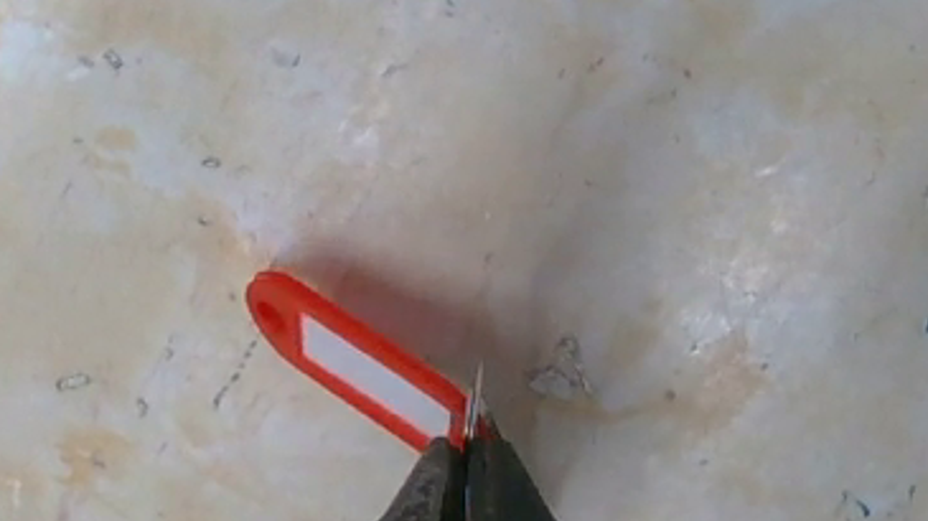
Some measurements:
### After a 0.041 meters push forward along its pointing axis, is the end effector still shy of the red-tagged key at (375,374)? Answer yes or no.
No.

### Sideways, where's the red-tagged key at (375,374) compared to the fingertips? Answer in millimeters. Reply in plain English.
The horizontal offset in the image from the tool tip to the red-tagged key at (375,374) is 17 millimeters to the left.

